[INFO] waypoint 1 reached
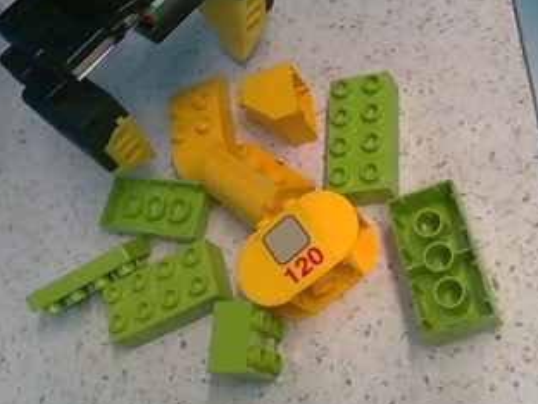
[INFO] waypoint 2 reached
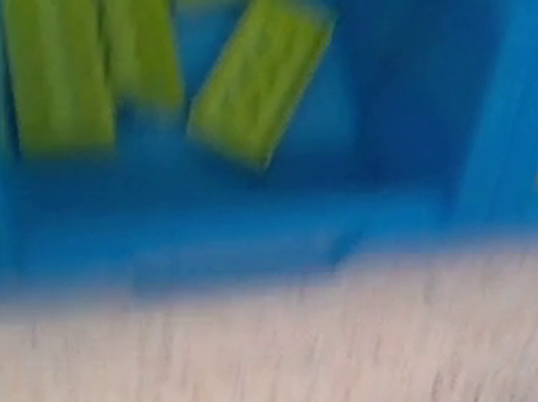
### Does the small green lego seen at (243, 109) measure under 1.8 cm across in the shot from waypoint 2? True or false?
False.

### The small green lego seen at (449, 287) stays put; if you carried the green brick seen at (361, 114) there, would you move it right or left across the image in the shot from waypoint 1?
Right.

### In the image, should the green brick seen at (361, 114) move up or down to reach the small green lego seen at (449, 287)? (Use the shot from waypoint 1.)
Down.

